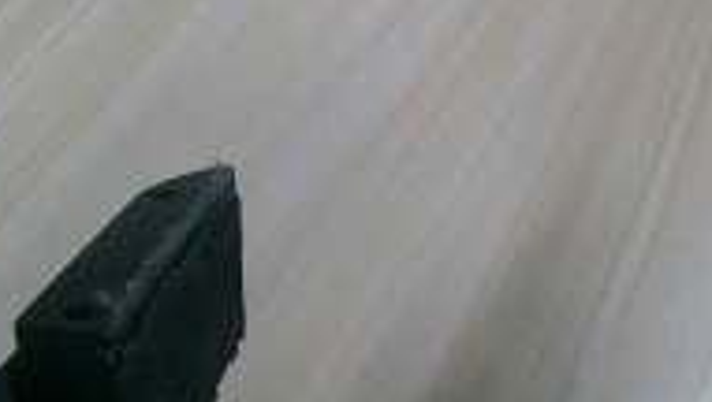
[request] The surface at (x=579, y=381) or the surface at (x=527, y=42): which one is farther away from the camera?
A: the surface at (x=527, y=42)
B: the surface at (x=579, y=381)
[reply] A
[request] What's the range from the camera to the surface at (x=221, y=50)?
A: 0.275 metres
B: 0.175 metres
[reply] B
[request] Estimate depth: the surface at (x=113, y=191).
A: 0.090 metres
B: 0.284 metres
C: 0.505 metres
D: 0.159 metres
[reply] D
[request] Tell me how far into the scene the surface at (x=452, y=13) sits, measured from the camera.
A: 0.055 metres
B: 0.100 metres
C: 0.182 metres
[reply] C
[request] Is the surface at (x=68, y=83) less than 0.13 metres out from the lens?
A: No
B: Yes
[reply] A
